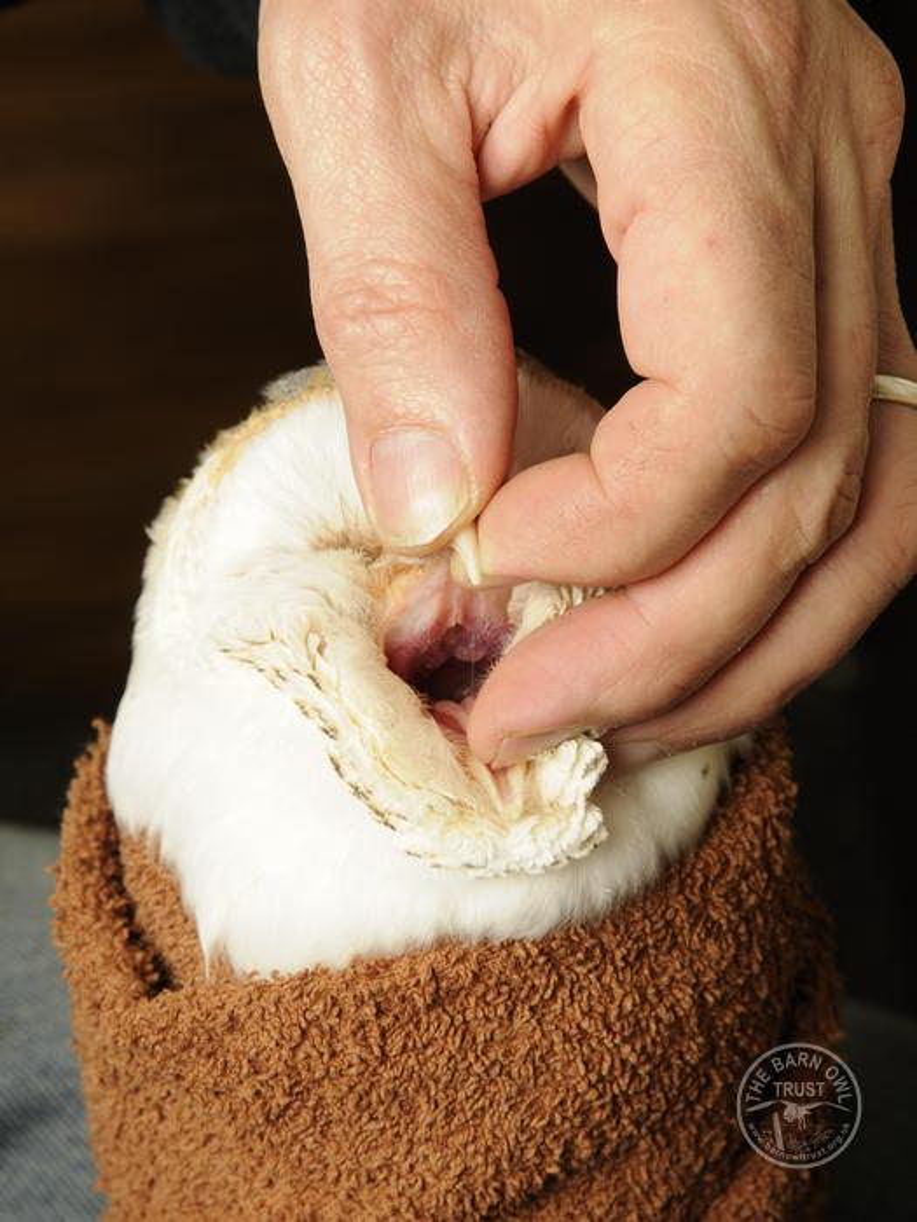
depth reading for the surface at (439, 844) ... 36 cm
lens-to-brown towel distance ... 37 cm
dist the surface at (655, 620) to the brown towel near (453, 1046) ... 8 cm
